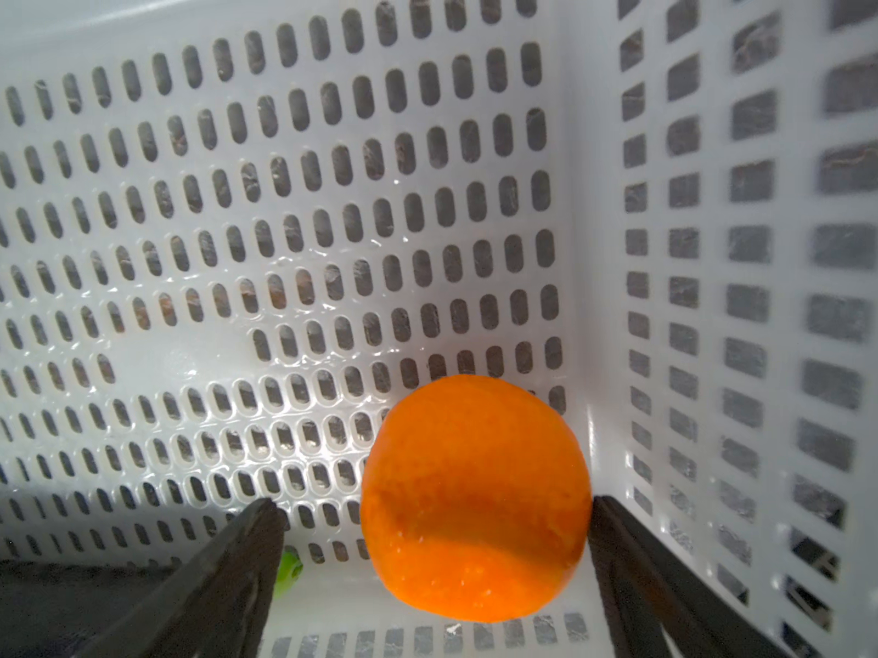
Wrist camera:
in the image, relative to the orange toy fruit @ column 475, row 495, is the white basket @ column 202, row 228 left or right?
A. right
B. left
B
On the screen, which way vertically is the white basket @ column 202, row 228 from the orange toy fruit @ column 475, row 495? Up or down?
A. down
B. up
B
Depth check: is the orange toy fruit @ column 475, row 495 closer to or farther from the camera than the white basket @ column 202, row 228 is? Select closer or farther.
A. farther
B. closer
B
